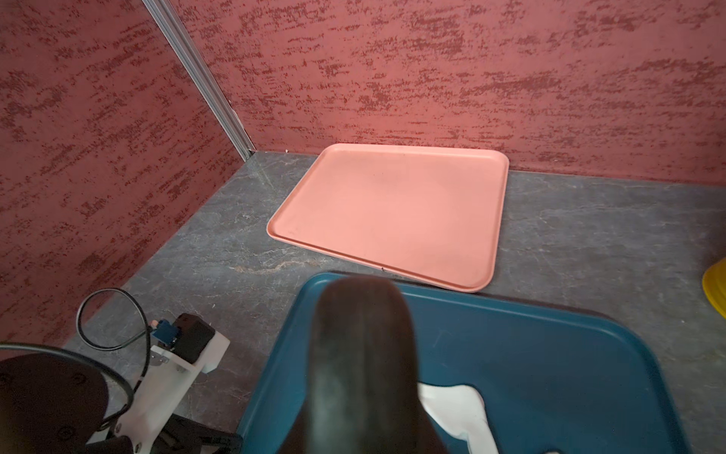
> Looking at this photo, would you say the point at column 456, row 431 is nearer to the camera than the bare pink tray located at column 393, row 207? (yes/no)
Yes.
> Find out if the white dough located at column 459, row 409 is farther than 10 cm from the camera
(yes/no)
Yes.
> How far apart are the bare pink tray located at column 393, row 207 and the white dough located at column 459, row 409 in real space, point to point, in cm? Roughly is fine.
~28 cm.
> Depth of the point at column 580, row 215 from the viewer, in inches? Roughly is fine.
~14 in.
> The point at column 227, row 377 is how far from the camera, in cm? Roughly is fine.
~33 cm.
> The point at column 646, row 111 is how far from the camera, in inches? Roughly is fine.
~13 in.
